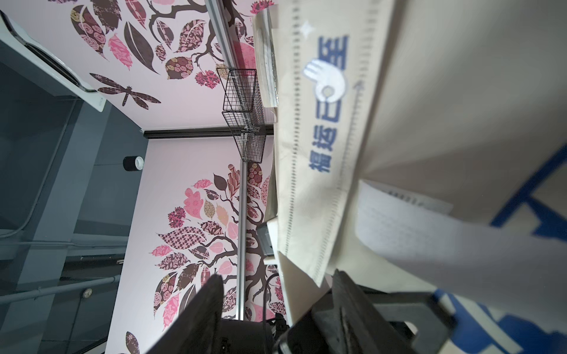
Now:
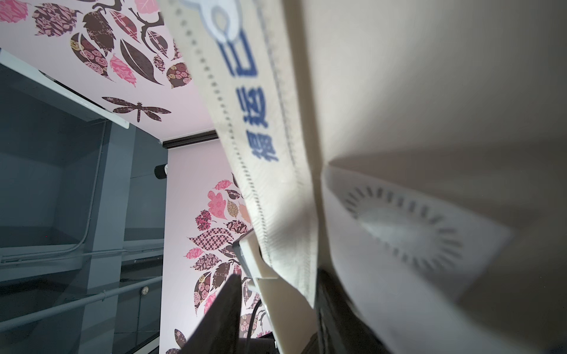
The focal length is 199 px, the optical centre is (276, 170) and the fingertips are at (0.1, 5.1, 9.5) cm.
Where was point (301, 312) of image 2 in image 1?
[309, 292]
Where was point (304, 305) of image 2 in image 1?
[312, 285]
